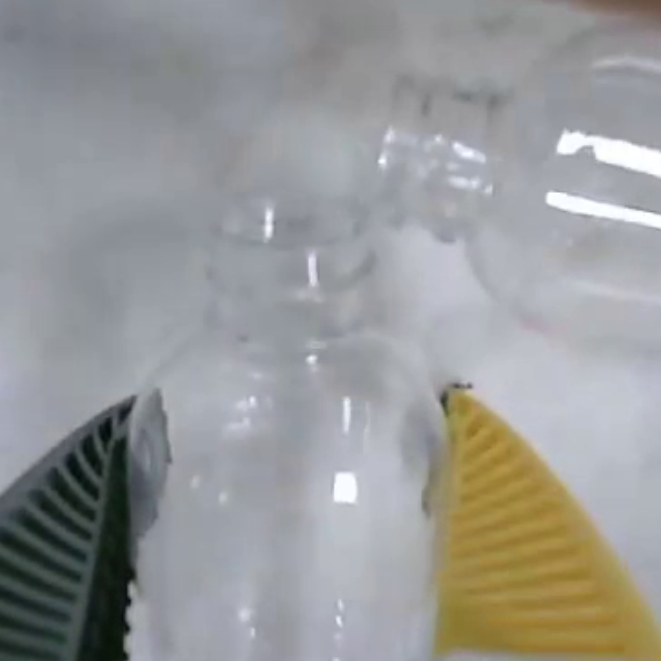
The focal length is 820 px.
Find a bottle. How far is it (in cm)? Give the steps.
Location: (636, 202)
Endpoints: (590, 340), (643, 30)
Size in the image = √((643 - 590)² + (340 - 30)²) = 314 px
Actual size ≈ 4.9 cm
Depth = focal length · actual size / size in the image = 820 · 4.9 / 314 = 12.8 cm
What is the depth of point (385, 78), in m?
0.12
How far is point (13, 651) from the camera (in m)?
0.08
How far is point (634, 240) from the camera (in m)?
0.13
